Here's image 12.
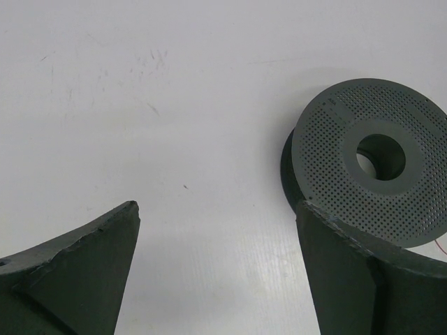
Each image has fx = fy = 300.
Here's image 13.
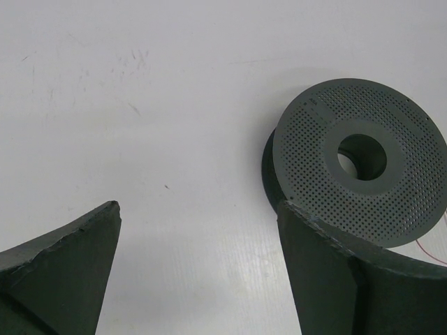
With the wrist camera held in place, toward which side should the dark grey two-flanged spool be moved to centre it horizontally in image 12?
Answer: left
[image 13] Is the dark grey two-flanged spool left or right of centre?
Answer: right
